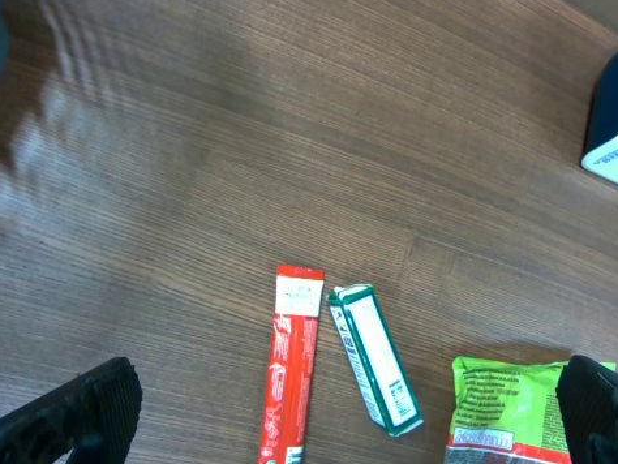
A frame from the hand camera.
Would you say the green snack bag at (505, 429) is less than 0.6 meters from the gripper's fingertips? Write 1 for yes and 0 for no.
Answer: 1
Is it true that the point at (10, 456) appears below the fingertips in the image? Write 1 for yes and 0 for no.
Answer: 1
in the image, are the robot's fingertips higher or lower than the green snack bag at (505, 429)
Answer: higher
